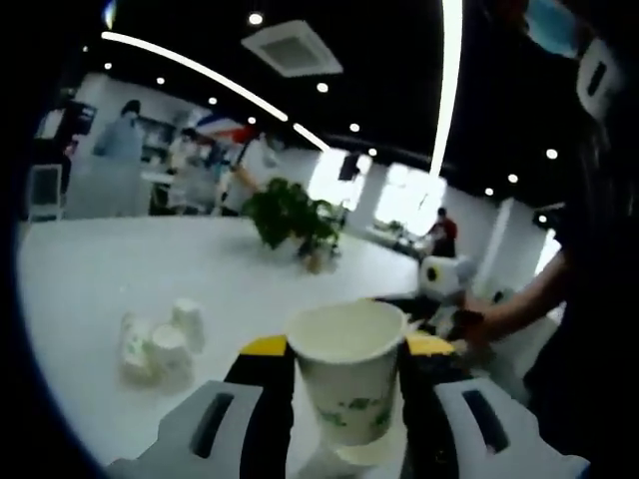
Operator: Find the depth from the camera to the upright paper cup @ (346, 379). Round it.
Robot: About 8 centimeters.
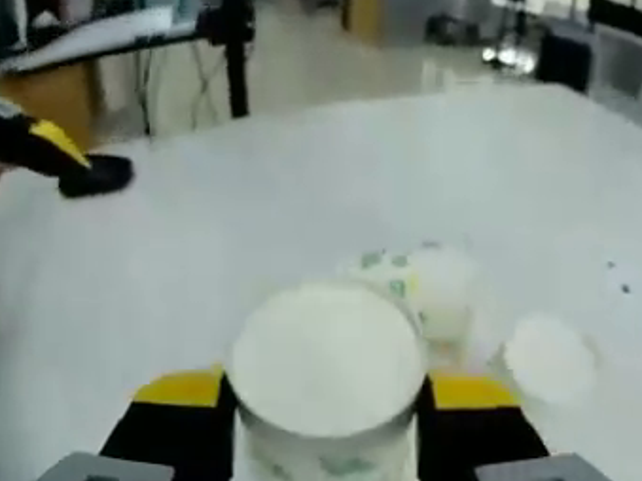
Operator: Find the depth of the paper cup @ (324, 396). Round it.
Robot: About 9 centimeters.
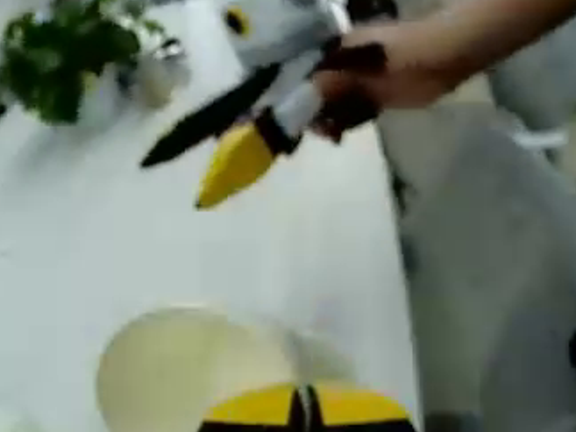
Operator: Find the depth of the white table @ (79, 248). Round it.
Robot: About 48 centimeters.
